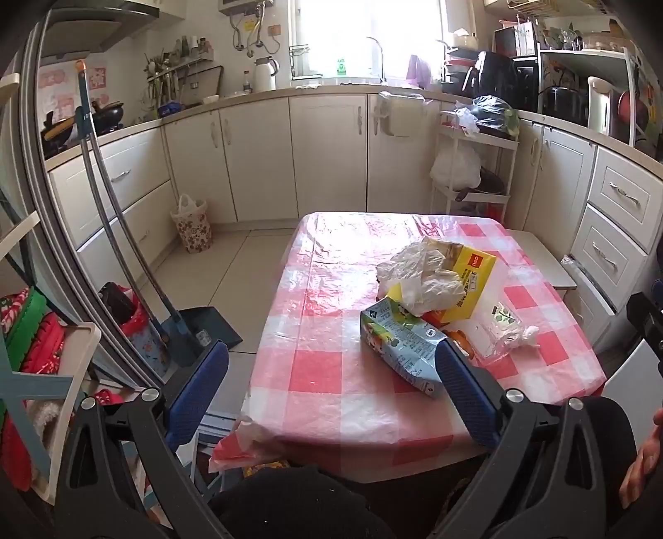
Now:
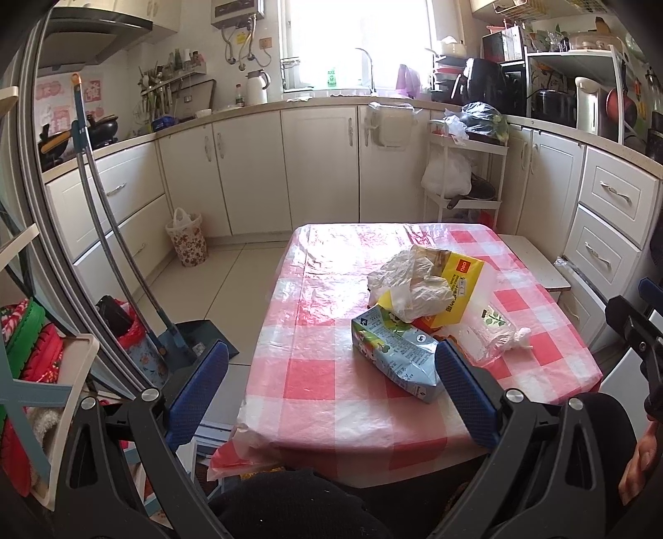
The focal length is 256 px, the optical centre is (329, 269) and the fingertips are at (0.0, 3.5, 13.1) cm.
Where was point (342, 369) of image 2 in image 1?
[349, 362]
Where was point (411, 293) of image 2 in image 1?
[422, 286]
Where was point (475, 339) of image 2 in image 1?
[484, 335]
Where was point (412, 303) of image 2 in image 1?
[422, 296]
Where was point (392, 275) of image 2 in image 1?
[402, 267]
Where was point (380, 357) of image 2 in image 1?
[389, 350]
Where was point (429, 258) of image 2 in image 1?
[441, 250]
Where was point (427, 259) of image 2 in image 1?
[438, 252]
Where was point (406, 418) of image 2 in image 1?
[412, 414]
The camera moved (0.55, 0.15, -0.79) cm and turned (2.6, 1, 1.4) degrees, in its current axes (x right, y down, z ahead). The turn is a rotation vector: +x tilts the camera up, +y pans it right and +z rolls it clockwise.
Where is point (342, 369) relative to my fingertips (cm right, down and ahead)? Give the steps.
In image 1: (349, 362)
Lens distortion: small
Without the rotation = (349, 362) rotated by (-2.6, -1, -1.4) degrees = (347, 375)
Parallax in y = 375 - 369 = 6 px, too small to triangulate
Depth: about 28.2 cm
Right of the camera: about 1.5 cm
Down from the camera: about 11.7 cm
From the fingertips = (right, down, depth) - fingertips = (1.5, 11.7, 28.2) - (0.0, 3.5, 13.1) = (1.5, 8.2, 15.1) cm
Would the fingertips close on that exact spot? no
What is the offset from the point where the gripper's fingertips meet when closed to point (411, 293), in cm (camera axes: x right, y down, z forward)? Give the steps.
In image 1: (422, 286)
Lens distortion: small
Without the rotation = (422, 286) rotated by (-2.6, -1, -1.4) degrees = (418, 295)
Parallax in x = 418 - 411 = 7 px, too small to triangulate
Depth: about 29.5 cm
Right of the camera: about 9.9 cm
Down from the camera: about 2.9 cm
From the fingertips = (right, down, depth) - fingertips = (9.9, 2.9, 29.5) - (0.0, 3.5, 13.1) = (9.9, -0.6, 16.4) cm
Would the fingertips close on that exact spot? no
